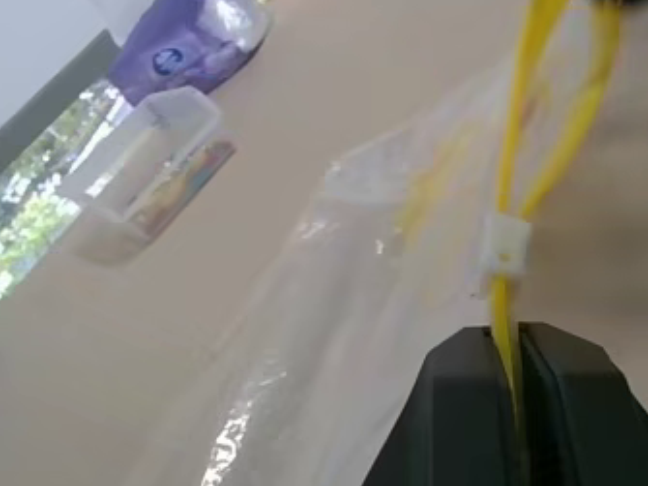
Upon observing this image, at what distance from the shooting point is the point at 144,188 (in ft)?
1.578

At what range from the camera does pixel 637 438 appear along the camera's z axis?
6.7 centimetres

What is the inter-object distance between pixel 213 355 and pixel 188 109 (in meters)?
0.227

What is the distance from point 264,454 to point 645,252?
115mm

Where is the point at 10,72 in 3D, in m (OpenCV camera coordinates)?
(-0.264, -0.144, 0.701)

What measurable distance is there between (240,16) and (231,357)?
1.190 feet

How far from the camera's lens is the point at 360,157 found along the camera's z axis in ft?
0.998

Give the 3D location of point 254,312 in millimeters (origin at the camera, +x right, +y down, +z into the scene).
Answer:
(-24, 26, 280)

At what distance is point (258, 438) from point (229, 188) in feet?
0.699

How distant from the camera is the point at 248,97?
0.507 m

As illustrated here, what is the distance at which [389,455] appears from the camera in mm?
72

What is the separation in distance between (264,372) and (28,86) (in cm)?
54.9

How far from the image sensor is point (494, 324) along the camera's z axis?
96mm

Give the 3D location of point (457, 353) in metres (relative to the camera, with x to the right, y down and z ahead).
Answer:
(0.015, 0.013, 0.084)

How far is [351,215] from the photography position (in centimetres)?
26.6

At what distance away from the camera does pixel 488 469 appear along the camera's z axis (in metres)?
0.065

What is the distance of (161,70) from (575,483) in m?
0.541

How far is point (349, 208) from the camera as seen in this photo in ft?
0.892
